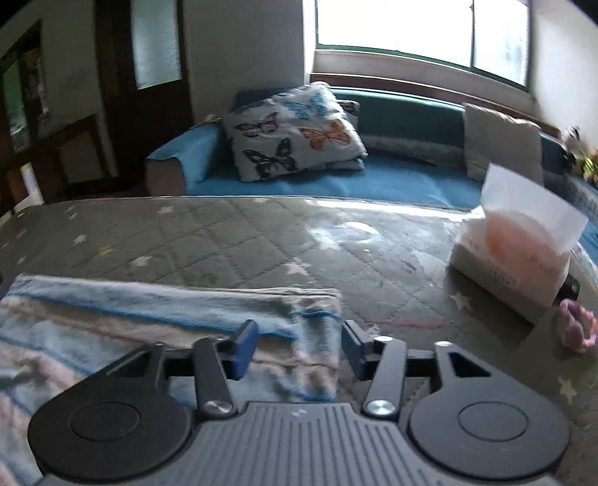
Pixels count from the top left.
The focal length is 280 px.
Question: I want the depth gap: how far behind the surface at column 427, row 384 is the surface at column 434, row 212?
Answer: Roughly 6.9 in farther from the camera.

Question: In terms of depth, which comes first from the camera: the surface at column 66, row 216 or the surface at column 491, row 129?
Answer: The surface at column 66, row 216 sits closer.

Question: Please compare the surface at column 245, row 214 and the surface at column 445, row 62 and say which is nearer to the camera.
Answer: That would be the surface at column 245, row 214.

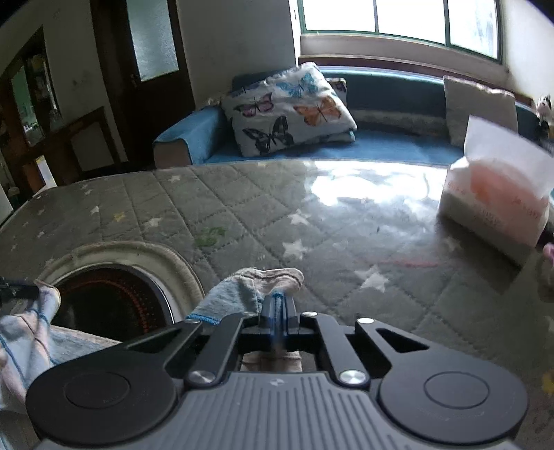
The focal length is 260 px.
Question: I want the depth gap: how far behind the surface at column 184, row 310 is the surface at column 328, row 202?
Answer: Roughly 3.4 in farther from the camera.

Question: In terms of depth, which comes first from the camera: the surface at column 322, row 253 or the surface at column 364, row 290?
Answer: The surface at column 364, row 290 sits closer.

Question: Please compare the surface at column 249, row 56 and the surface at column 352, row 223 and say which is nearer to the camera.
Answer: That would be the surface at column 352, row 223.

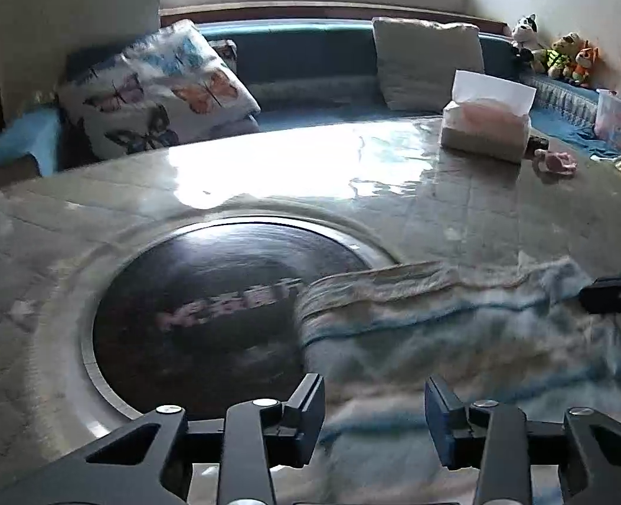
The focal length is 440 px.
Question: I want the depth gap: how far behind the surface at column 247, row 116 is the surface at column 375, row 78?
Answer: Roughly 16.2 in farther from the camera.

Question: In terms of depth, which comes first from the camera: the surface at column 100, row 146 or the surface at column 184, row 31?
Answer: The surface at column 100, row 146 sits closer.

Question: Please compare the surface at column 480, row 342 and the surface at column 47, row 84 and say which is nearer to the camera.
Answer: That would be the surface at column 480, row 342.

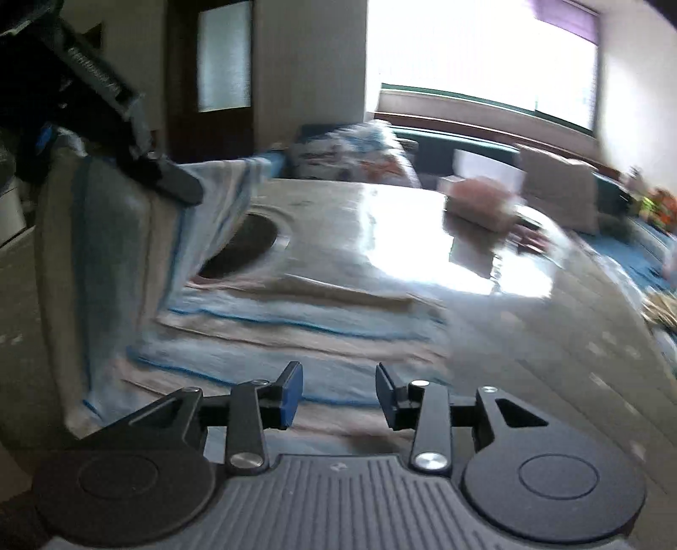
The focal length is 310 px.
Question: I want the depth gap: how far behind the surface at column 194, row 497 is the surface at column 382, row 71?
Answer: Roughly 84.5 in farther from the camera.

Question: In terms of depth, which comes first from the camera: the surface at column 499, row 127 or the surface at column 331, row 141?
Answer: The surface at column 331, row 141 sits closer.

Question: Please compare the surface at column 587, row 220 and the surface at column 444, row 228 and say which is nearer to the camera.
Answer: That would be the surface at column 444, row 228.

